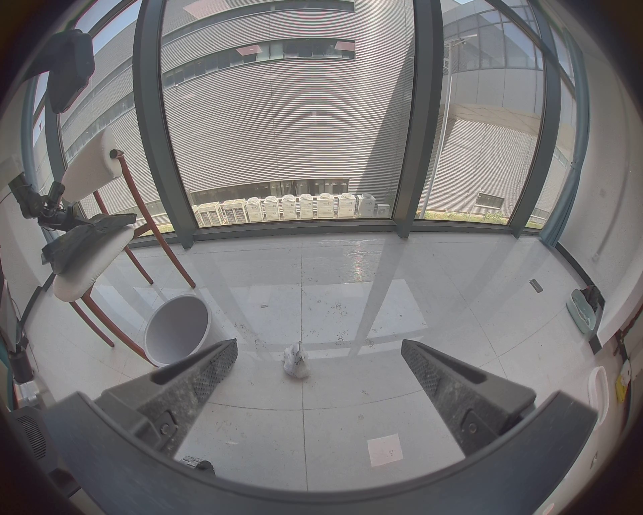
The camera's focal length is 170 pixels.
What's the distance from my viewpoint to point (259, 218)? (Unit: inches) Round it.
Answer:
46 in
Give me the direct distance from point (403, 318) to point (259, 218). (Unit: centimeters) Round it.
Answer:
107 cm
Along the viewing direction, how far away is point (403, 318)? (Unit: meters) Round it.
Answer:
0.71 m
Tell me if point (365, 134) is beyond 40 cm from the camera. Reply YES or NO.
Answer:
YES
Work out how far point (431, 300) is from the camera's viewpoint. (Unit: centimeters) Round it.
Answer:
78 cm
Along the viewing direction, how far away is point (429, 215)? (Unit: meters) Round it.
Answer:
1.20 m
